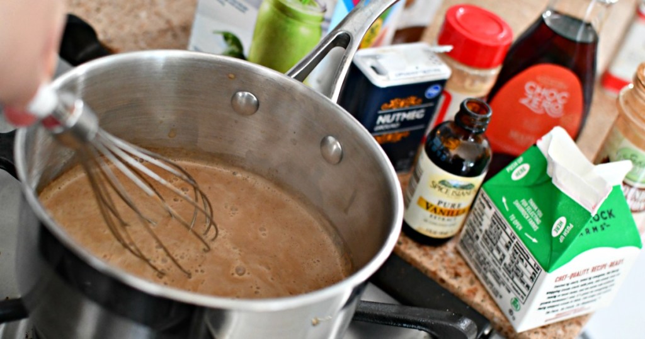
### Is the spice jar with red cap at x=472, y=55 small enough across to fit a 0.024 m opening? Reply YES or NO.
NO

### Is the nutmeg container small enough across to fit a 0.1 m opening? Reply YES or NO.
YES

### Could you estimate how far the nutmeg container is from the camera? Measure in m. Use a full sentence.
The nutmeg container appears at a camera distance of 0.692 m.

### Could you tell me how far apart the nutmeg container at x=396, y=96 and the brown frothy liquid at x=241, y=243 really are? Measure in m. Use a full sentence.
A string stretched from the nutmeg container at x=396, y=96 to the brown frothy liquid at x=241, y=243 would measure 0.159 m.

